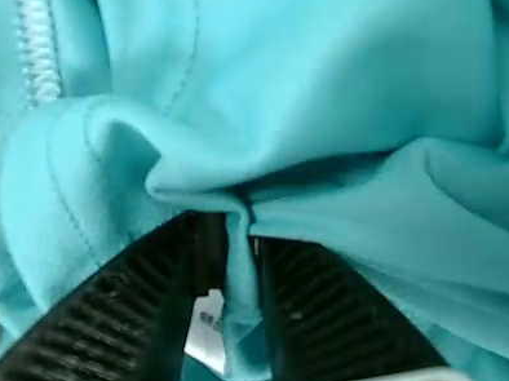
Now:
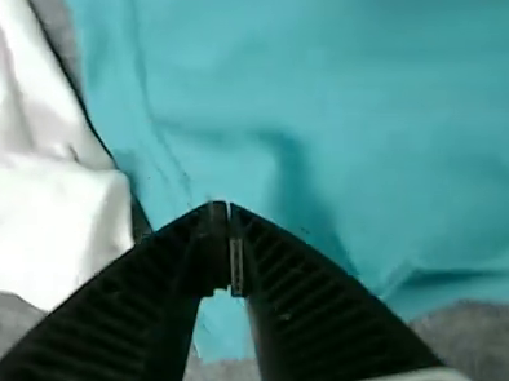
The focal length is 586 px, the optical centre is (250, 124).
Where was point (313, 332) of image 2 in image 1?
on the gripper
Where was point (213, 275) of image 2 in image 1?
on the gripper
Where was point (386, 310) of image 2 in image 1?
on the gripper
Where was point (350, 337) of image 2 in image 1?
on the gripper
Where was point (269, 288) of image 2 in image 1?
on the gripper
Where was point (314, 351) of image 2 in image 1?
on the gripper
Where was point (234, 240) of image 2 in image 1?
on the gripper
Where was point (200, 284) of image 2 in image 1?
on the gripper
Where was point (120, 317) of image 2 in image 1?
on the gripper
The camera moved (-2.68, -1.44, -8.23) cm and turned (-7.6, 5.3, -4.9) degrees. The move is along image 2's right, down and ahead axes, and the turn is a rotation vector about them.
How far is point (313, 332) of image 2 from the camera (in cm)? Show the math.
In image 1: it moves with the camera, so can't triangulate
Estimated depth ≈ 8.9 cm
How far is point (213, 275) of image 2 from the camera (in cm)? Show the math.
In image 1: it moves with the camera, so can't triangulate
Estimated depth ≈ 11.7 cm
